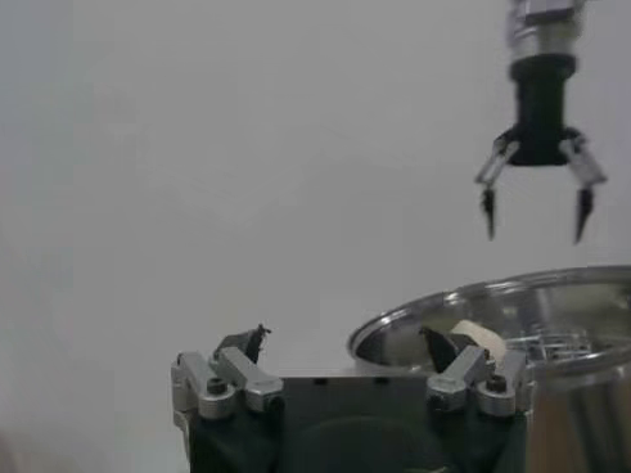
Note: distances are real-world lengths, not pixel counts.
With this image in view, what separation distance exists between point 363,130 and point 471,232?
253 millimetres

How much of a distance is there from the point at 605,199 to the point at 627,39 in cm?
28.3

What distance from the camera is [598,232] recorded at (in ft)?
2.376

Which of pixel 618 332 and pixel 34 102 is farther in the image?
pixel 34 102

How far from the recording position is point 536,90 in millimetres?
416

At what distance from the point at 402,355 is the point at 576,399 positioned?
235 millimetres

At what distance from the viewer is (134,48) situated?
0.691 m

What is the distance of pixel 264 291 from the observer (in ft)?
2.334

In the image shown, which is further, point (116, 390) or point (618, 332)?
point (116, 390)

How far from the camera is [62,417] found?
70.4 cm

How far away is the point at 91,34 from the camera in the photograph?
0.687 metres

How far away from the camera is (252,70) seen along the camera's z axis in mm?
702

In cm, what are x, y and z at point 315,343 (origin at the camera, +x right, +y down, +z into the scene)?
(0.0, 18.1, 71.5)

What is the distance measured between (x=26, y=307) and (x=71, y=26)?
1.523 feet

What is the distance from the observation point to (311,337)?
0.714m

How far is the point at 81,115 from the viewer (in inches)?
27.22

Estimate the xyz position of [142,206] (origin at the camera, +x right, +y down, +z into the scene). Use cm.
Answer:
(-28.6, -5.0, 70.0)

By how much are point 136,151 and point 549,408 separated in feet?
2.202

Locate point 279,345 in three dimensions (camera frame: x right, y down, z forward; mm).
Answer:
(-60, 183, 713)

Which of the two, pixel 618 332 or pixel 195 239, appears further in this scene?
pixel 195 239

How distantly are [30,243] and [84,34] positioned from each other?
352 millimetres
